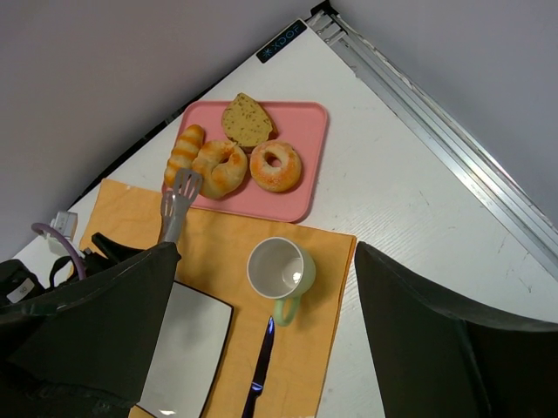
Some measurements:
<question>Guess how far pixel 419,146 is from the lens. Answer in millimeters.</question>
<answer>Approx. 525mm</answer>
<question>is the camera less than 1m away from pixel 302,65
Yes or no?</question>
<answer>Yes</answer>
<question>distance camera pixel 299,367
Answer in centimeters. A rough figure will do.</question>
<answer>Approx. 50cm</answer>
